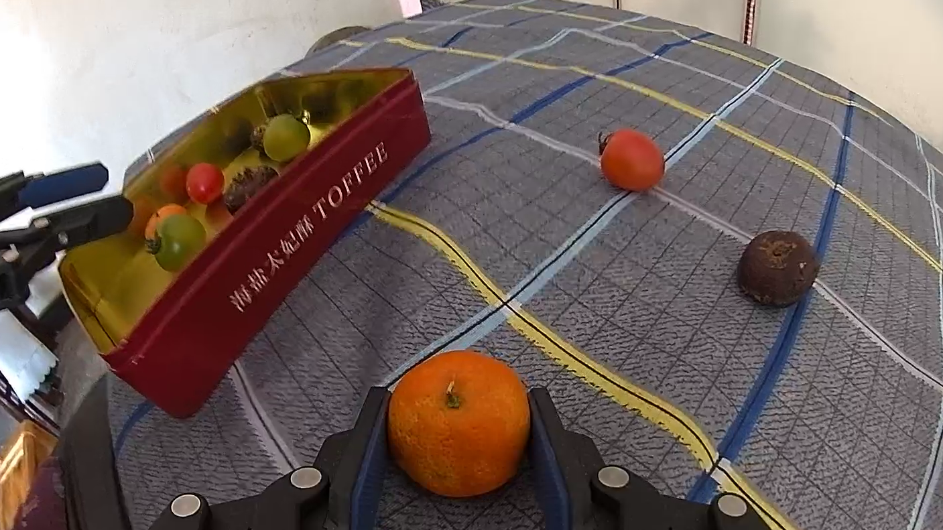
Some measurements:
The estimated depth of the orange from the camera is 96 mm.
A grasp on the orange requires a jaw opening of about 37 mm.
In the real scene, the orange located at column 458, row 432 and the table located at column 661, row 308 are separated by 101 mm, point to point.
